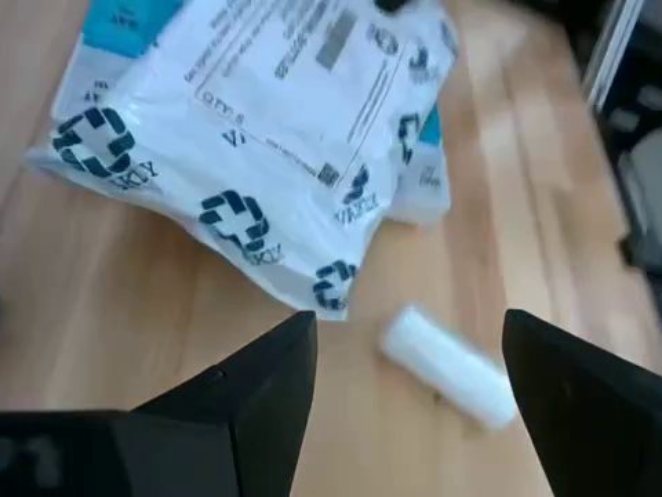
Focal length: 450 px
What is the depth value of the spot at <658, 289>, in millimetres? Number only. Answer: 325
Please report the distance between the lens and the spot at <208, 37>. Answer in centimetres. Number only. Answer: 15.9
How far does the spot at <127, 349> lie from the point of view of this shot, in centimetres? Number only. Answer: 18.5
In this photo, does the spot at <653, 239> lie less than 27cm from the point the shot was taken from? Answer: no
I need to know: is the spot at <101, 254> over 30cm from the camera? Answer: no
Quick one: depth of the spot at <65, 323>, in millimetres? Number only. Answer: 182
